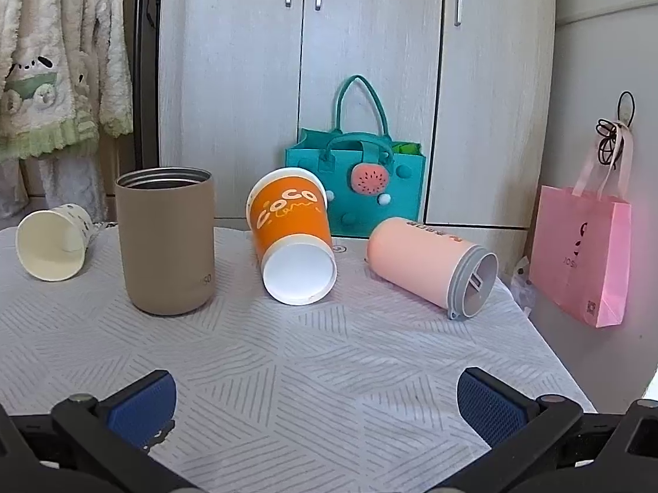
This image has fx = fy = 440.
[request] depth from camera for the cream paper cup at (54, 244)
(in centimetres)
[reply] 36 centimetres
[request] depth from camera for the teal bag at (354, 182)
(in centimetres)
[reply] 88 centimetres
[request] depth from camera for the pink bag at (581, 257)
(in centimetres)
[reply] 84 centimetres
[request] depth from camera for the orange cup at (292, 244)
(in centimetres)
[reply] 33 centimetres
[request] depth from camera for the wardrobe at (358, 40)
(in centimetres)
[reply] 97 centimetres
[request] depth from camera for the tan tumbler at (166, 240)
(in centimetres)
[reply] 30 centimetres
